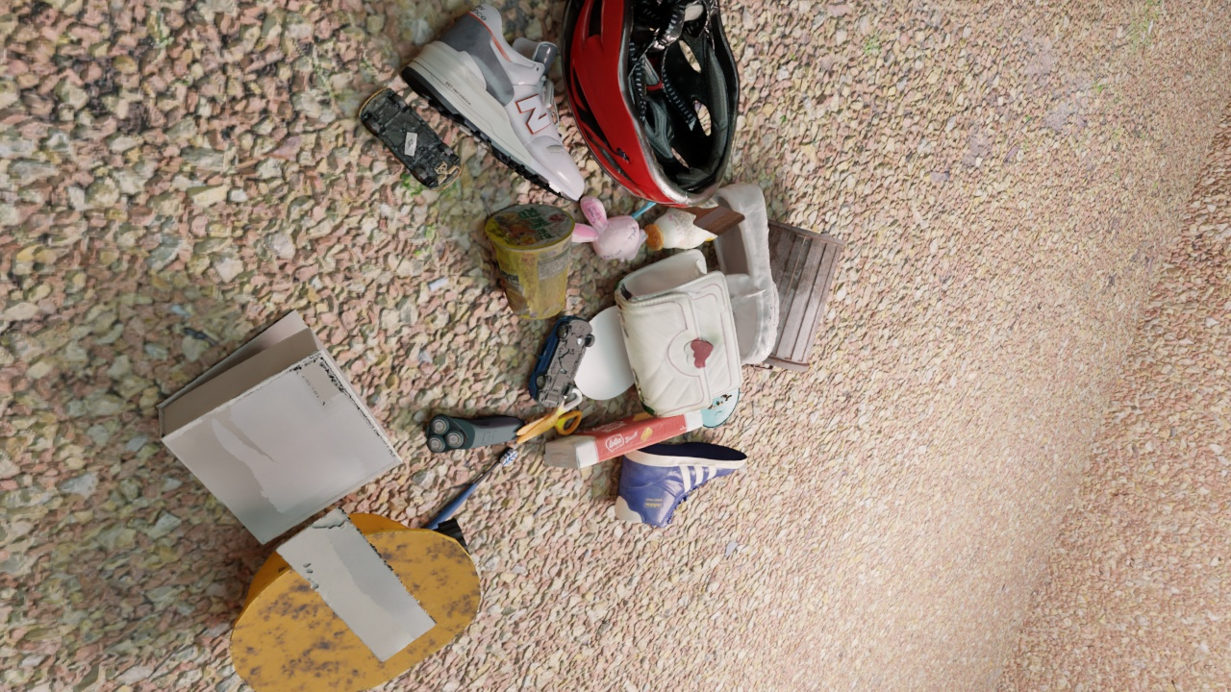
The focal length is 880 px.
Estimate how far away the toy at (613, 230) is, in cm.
108.2
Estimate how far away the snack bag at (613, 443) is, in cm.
120.6
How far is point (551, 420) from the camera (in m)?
1.125
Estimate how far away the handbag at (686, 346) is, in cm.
116.3
